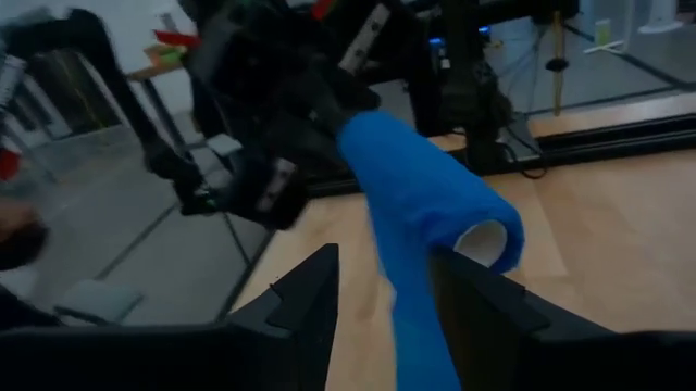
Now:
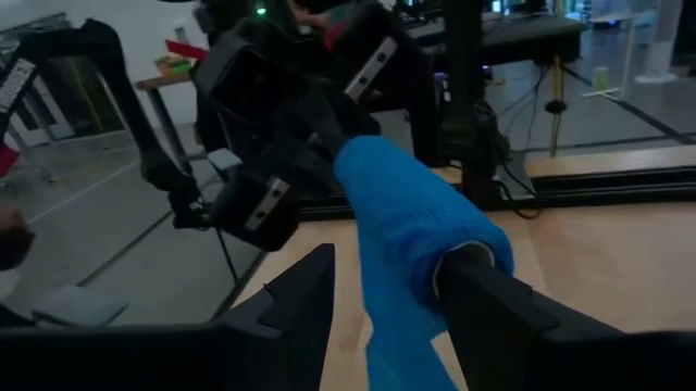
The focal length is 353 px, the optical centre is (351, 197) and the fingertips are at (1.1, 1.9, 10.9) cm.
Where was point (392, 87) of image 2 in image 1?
[387, 56]
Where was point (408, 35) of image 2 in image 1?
[400, 1]
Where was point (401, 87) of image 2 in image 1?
[397, 55]
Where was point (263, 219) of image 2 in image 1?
[274, 200]
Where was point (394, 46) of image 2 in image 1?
[386, 13]
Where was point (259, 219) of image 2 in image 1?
[269, 200]
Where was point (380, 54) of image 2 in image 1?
[373, 23]
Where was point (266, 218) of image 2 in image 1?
[277, 199]
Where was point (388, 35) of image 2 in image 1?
[380, 2]
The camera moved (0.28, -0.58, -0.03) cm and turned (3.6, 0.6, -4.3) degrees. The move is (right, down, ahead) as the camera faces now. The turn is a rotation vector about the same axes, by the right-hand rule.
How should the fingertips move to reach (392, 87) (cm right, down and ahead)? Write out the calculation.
In image 1: (387, 56)
Lens distortion: small
Without the rotation = (387, 56) rotated by (-3.6, -0.6, 4.3) degrees = (392, 84)
Shift in y = 84 − 87 = -3 px, too small to triangulate
Depth ≈ 25.8 cm
Right of the camera = (x − centre x) × depth ÷ focal length = (392 − 351) × 25.8 ÷ 353 = 3.0 cm
Down from the camera = (y − centre y) × depth ÷ focal length = (87 − 197) × 25.8 ÷ 353 = -8.0 cm
Offset = (right, down, depth) − fingertips = (3.0, -8.0, 25.8) − (1.1, 1.9, 10.9) = (1.9, -9.9, 14.9) cm
Would closing now pinch that exact spot? no
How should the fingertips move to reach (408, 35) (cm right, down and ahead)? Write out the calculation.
In image 1: (400, 1)
Lens distortion: small
Without the rotation = (400, 1) rotated by (-3.6, -0.6, 4.3) degrees = (408, 33)
Shift in y = 33 − 35 = -2 px, too small to triangulate
Depth ≈ 24.0 cm
Right of the camera = (x − centre x) × depth ÷ focal length = (408 − 351) × 24.0 ÷ 353 = 3.9 cm
Down from the camera = (y − centre y) × depth ÷ focal length = (35 − 197) × 24.0 ÷ 353 = -11.0 cm
Offset = (right, down, depth) − fingertips = (3.9, -11.0, 24.0) − (1.1, 1.9, 10.9) = (2.8, -12.9, 13.1) cm
Would closing now pinch that exact spot? no
